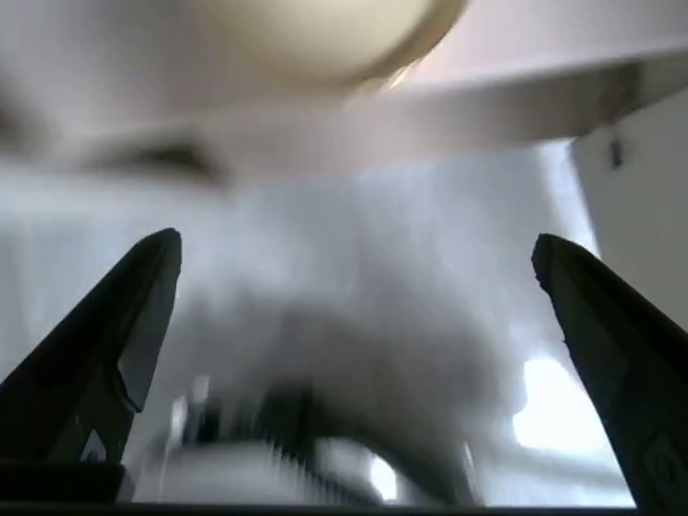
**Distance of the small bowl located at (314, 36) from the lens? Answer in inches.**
Its depth is about 10 inches.

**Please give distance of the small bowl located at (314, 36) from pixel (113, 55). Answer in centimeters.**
Best guess: 12 centimeters.

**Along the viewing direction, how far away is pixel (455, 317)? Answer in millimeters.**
About 638 millimeters.

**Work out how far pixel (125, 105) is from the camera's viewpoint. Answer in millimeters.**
Somewhere near 265 millimeters.

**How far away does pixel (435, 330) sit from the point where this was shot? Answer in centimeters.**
64 centimeters.

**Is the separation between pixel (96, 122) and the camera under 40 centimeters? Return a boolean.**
True

